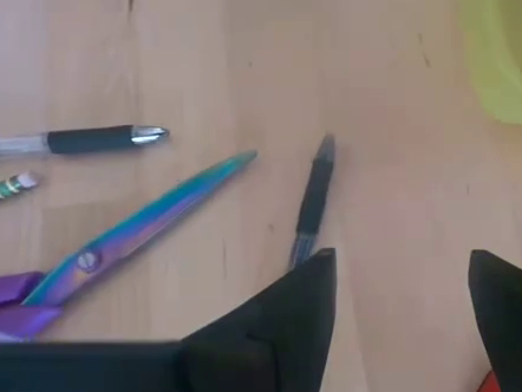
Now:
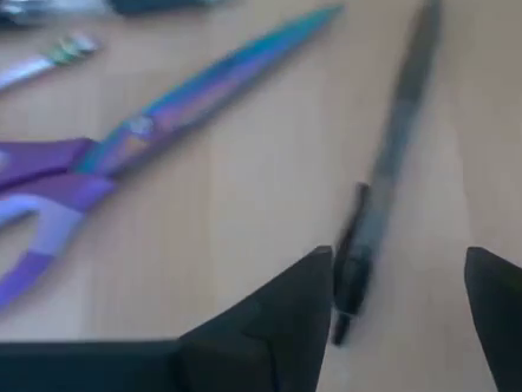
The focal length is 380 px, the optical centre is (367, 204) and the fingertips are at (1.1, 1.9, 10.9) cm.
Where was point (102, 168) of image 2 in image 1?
[51, 299]
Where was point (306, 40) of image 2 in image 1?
[227, 179]
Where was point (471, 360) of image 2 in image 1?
out of view
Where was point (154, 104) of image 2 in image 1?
[97, 240]
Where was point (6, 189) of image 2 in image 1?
out of view
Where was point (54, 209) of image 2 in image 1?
[7, 340]
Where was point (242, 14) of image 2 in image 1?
[171, 152]
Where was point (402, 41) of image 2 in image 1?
[305, 177]
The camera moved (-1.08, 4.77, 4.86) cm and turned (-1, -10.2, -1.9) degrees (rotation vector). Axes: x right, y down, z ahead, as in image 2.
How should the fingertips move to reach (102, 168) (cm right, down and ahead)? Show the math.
In image 1: (51, 299)
Lens distortion: small
Corrected for the turn = (51, 299) rotated by (1, 10.2, 1.9) degrees = (150, 273)
Shift in y = 273 - 168 = 105 px
Pixels from centre = 273 - 204 = 69 px
Depth = (focal length * move down - pixels from centre * move ahead) / shift = (380 * 4.77 - 69 * 4.86) / 105 = (1812.6 - 335.34) / 105 = 1477.26 / 105 = 14.1 cm
Right of the camera ~ -10.0 cm
Down from the camera ~ -1.4 cm
From the fingertips = (right, down, depth) - fingertips = (-10.0, -1.4, 14.1) - (1.1, 1.9, 10.9) = (-11.1, -3.3, 3.2) cm
Would the fingertips close on that exact spot? no
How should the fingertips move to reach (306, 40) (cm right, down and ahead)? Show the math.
In image 1: (227, 179)
Lens distortion: small
Corrected for the turn = (227, 179) rotated by (1, 10.2, 1.9) degrees = (301, 170)
Shift in y = 170 - 40 = 130 px
Pixels from centre = 170 - 204 = -34 px
Depth = (focal length * move down - pixels from centre * move ahead) / shift = (380 * 4.77 - (-34) * 4.86) / 130 = (1812.6 - (-165.24)) / 130 = 1977.84 / 130 = 15.2 cm
Right of the camera = (x - centre x) * depth / focal length = (306 - 367) * 15.2 / 380 = -2.4 cm
Down from the camera = (y - centre y) * depth / focal length = (40 - 204) * 15.2 / 380 = -6.6 cm
From the fingertips = (right, down, depth) - fingertips = (-2.4, -6.6, 15.2) - (1.1, 1.9, 10.9) = (-3.5, -8.5, 4.3) cm
Would the fingertips close on that exact spot? no
